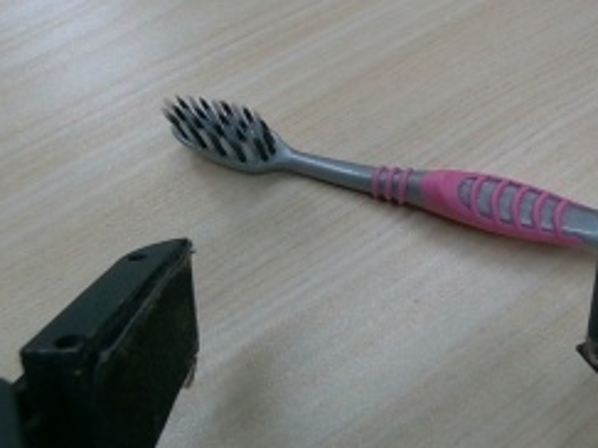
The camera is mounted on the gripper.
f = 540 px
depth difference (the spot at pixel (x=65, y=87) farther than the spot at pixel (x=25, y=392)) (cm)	10.5
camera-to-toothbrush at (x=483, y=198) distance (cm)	12.2
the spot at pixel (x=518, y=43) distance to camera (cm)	15.9
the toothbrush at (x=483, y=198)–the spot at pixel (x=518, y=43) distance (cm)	6.6
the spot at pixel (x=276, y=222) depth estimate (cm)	13.9
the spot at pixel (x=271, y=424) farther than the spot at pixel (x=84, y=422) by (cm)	4.9
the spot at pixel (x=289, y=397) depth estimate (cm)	11.7
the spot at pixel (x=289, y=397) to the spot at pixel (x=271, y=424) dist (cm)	0.7
